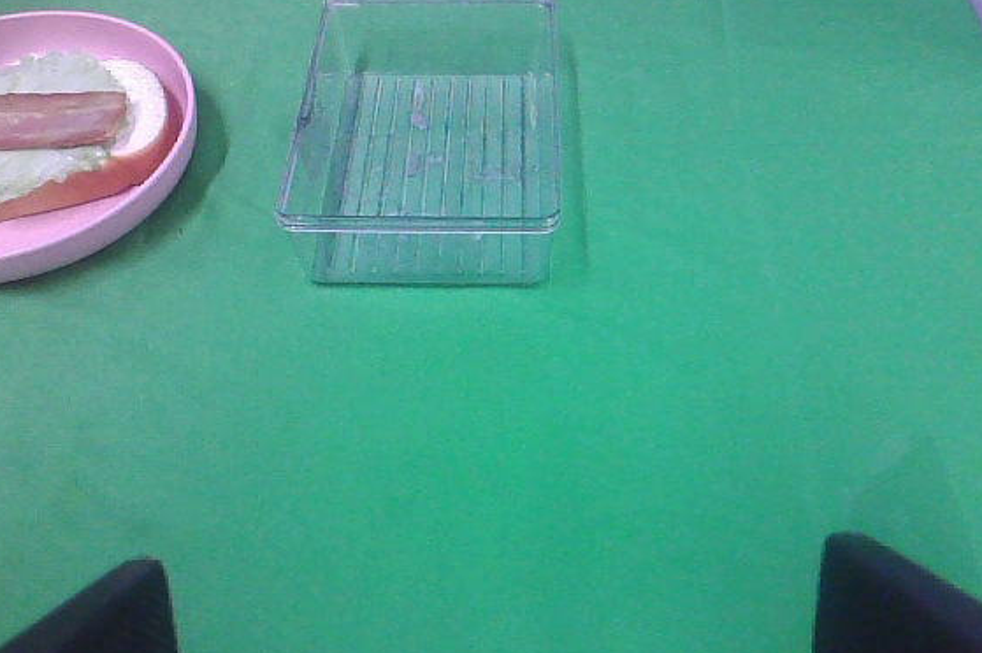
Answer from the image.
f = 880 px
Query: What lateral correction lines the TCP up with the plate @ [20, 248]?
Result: About 21.5 cm to the left, I think.
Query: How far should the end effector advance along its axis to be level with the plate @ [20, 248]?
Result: 32.2 cm from the fingertips.
